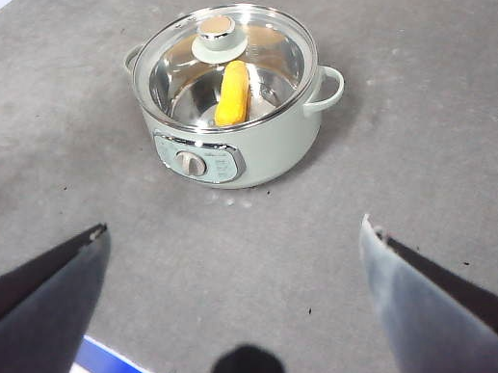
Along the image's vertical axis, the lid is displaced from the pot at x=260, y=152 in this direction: up.
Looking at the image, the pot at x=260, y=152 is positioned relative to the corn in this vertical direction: down.
